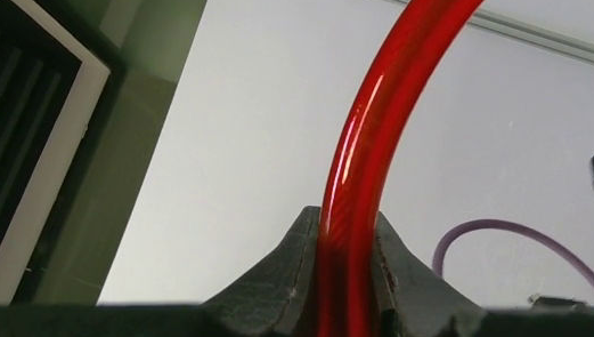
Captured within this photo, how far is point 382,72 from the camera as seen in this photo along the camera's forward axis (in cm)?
10.2

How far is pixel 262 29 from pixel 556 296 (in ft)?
2.520

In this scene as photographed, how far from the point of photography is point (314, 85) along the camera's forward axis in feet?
3.179

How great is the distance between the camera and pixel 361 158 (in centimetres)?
10.5

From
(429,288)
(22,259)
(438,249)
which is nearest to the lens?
(429,288)

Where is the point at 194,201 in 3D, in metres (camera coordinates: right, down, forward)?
(-0.188, 0.061, 0.947)

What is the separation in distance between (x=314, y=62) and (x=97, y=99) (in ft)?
5.772

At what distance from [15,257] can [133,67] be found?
99.5cm

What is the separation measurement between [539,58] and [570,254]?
0.395 metres

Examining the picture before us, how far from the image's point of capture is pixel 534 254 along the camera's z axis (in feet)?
2.956

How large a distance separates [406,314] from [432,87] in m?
0.944

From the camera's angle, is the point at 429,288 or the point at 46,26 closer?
the point at 429,288

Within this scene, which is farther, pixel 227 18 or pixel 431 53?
pixel 227 18

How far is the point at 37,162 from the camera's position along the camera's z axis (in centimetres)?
230.4

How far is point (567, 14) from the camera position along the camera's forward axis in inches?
34.24

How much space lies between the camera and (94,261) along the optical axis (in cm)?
240.0

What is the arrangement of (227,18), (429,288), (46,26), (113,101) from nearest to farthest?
(429,288) → (227,18) → (46,26) → (113,101)

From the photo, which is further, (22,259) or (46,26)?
(22,259)

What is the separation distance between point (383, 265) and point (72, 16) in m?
2.258

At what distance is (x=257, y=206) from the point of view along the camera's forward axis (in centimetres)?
93.9

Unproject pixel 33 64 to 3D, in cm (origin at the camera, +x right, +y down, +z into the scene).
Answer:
(-109.5, -43.7, 216.8)

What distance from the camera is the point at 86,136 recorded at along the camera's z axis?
2.449 metres

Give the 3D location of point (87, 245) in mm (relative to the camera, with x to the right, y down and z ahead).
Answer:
(-964, 353, 2407)
